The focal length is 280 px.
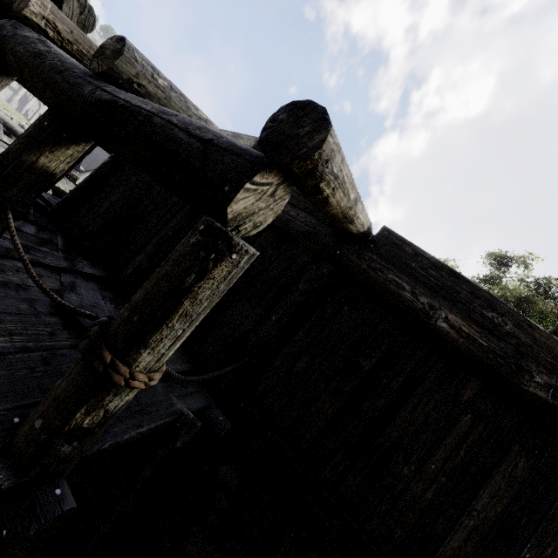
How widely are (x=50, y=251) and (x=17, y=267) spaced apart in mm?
934

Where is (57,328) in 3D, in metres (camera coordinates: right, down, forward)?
(-2.14, 0.48, 2.71)

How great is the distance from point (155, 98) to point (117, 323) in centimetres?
254

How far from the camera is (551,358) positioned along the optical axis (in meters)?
2.89

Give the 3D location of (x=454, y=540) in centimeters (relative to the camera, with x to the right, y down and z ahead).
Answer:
(168, 250, 267)

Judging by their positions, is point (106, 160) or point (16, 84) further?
point (16, 84)

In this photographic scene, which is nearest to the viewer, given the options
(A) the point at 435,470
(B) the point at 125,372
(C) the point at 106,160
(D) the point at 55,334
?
(B) the point at 125,372

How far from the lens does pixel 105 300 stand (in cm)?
389

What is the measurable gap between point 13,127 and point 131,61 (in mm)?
16308

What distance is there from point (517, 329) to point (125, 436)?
13.0 ft

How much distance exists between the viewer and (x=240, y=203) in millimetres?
1676

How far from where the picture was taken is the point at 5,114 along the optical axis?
17375 mm

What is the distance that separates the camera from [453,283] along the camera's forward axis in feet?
10.9

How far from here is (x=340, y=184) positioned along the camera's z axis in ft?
6.75

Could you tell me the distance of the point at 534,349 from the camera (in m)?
2.95

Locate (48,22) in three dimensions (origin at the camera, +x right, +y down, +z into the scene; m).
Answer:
(-2.91, -3.24, 3.53)

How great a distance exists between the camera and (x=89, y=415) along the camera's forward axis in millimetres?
1607

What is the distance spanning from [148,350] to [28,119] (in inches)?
2334

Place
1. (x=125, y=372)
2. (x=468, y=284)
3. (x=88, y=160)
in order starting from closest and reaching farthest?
(x=125, y=372)
(x=468, y=284)
(x=88, y=160)

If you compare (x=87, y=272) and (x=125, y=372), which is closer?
(x=125, y=372)

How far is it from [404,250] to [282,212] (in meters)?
1.72

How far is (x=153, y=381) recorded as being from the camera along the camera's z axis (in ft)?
5.76

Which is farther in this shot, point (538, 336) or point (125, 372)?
point (538, 336)
